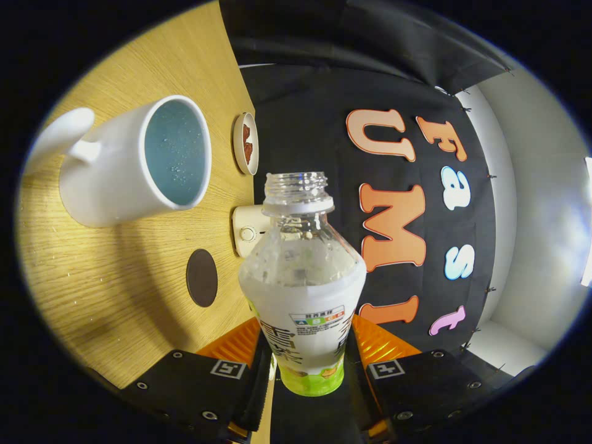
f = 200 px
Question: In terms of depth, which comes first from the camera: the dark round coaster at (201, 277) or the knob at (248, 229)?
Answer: the dark round coaster

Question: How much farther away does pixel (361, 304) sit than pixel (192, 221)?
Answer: The gap is 16.0in.

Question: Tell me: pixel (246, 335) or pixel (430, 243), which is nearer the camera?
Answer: Pixel (246, 335) is closest.

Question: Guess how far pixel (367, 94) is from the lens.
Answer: Maybe 27.2in.

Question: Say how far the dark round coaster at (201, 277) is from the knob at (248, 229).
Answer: My estimate is 6.4in.

